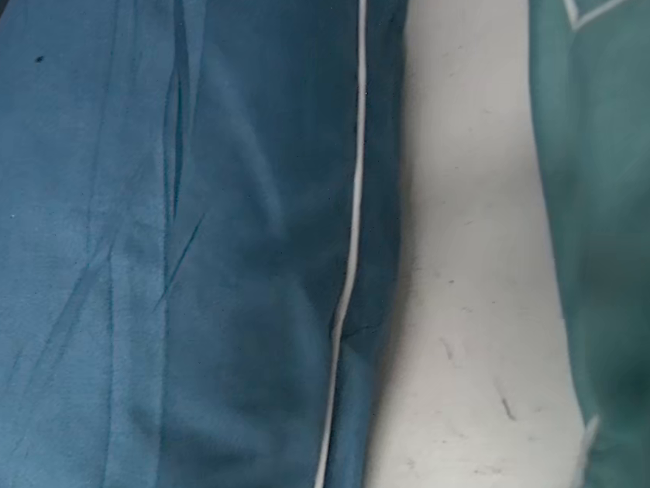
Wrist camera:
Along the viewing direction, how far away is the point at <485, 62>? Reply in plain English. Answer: Looking through the camera, the point at <485, 62> is about 24.5 cm away.
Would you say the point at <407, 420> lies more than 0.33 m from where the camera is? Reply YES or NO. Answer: NO.
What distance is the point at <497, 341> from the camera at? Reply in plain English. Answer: In this image, the depth of the point at <497, 341> is roughly 21.3 cm.
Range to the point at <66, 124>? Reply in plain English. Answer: The point at <66, 124> is at a depth of 16.0 cm.
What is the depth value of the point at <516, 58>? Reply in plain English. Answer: The range from the camera to the point at <516, 58> is 23.9 cm.
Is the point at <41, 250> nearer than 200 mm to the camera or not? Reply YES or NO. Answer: YES.
